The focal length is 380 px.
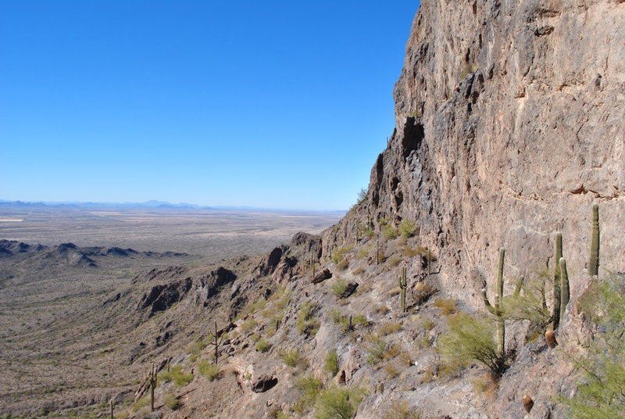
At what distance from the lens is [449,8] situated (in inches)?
709

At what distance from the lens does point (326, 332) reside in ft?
63.1

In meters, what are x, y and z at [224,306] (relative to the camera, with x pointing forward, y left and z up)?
(40.31, 9.30, -10.20)

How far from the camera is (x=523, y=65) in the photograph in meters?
11.5

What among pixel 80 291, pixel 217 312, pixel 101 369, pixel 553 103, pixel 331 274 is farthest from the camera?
pixel 80 291

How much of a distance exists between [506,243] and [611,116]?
5261 millimetres

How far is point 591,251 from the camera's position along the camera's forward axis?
795 centimetres

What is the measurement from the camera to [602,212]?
8305 mm

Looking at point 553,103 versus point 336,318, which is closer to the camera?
point 553,103

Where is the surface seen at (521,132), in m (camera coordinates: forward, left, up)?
(11.54, -6.33, 2.33)

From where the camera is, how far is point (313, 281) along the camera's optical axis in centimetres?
2689

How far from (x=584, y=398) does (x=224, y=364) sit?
1995cm

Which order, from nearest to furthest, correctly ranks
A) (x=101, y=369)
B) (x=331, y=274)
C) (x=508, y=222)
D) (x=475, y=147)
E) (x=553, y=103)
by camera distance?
1. (x=553, y=103)
2. (x=508, y=222)
3. (x=475, y=147)
4. (x=331, y=274)
5. (x=101, y=369)

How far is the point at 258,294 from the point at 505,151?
1204 inches

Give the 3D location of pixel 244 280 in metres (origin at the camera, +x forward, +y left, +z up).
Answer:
(43.28, 7.76, -8.03)

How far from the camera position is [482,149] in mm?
14266

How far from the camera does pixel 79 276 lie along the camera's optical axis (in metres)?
71.4

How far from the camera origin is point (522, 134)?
453 inches

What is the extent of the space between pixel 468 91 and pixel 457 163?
3.02 m

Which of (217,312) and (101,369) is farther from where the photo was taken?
(217,312)

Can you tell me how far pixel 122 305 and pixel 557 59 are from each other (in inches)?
1970

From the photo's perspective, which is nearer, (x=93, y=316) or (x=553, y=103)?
(x=553, y=103)

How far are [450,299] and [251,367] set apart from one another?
1135cm
